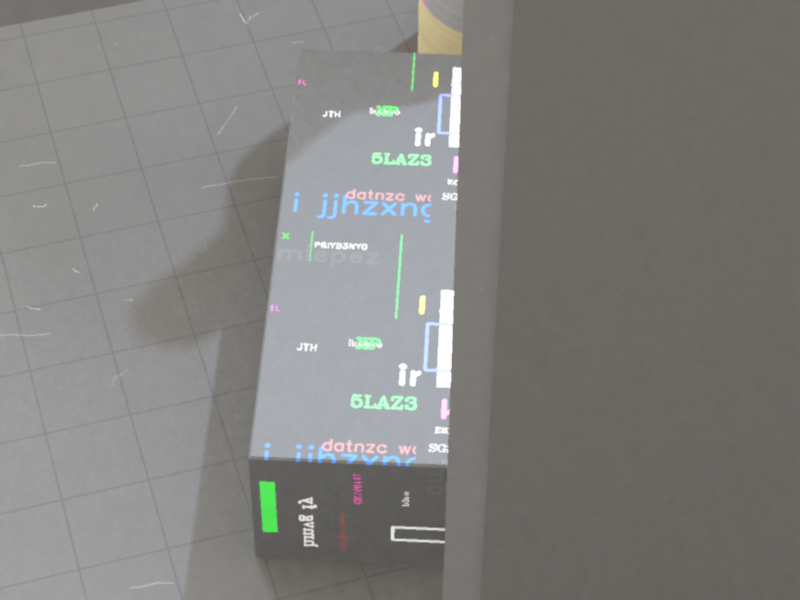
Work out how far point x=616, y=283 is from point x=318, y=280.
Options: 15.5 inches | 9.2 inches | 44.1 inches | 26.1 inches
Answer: 15.5 inches
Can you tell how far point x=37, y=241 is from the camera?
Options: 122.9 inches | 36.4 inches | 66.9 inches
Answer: 36.4 inches
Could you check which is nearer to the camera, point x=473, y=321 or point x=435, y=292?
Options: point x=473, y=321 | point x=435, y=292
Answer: point x=473, y=321
